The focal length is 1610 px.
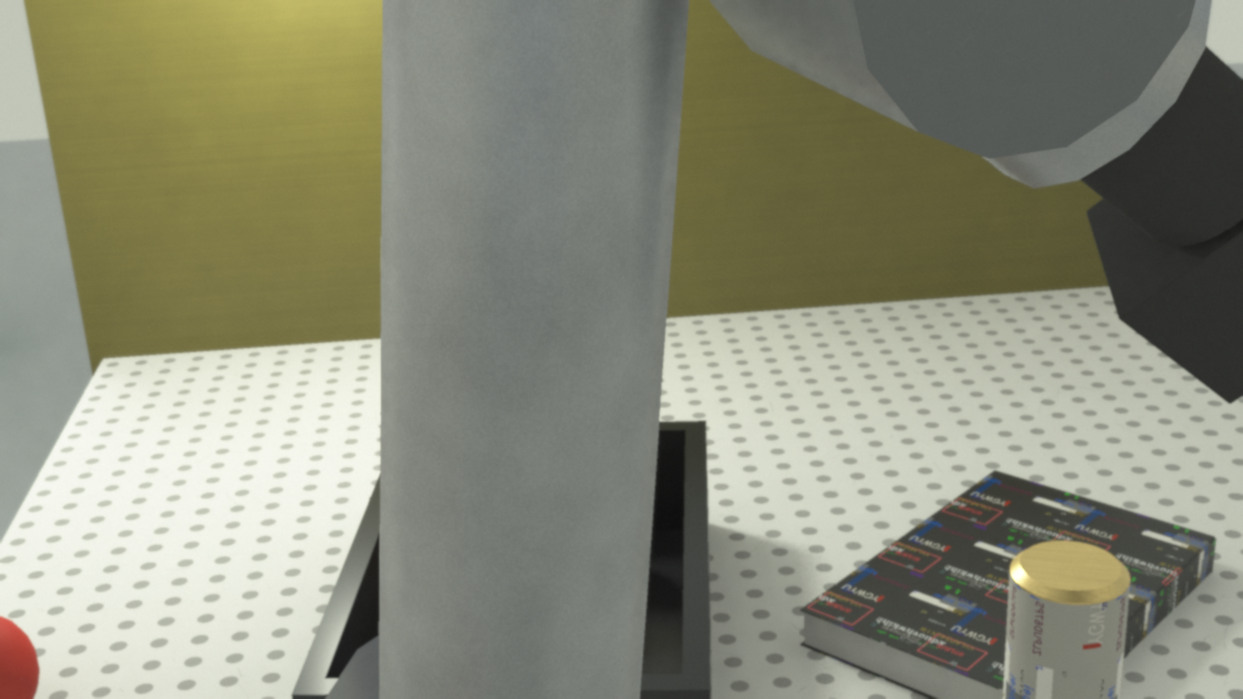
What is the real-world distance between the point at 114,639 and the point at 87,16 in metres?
0.548

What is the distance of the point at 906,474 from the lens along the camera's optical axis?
1.118 m

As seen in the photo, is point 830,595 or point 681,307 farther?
point 681,307

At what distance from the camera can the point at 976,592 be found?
925mm

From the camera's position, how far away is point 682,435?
1027mm

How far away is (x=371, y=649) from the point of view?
50.6 centimetres

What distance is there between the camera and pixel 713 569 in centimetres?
101.0

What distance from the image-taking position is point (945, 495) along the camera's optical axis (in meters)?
1.086

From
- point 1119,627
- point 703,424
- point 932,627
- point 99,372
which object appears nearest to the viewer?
point 1119,627

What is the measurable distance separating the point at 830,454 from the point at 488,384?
77.9 cm

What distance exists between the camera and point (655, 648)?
92.5cm

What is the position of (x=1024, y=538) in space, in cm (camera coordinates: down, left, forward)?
(11.5, -24.5, 98.1)

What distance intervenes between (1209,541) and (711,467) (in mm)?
339

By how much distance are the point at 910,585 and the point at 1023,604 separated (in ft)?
0.679

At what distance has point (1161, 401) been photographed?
3.968ft

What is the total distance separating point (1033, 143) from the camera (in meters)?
0.406

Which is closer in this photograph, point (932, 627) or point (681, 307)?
point (932, 627)

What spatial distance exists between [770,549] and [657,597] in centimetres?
9.4

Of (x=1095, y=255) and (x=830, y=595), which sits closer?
(x=830, y=595)

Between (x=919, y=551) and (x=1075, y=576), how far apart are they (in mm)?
246

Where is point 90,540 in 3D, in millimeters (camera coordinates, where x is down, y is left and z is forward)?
(128, 356, 1081)

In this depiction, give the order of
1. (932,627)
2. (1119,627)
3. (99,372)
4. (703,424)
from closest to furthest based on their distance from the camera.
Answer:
(1119,627)
(932,627)
(703,424)
(99,372)

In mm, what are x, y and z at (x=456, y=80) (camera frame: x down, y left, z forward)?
(-62, 38, 373)
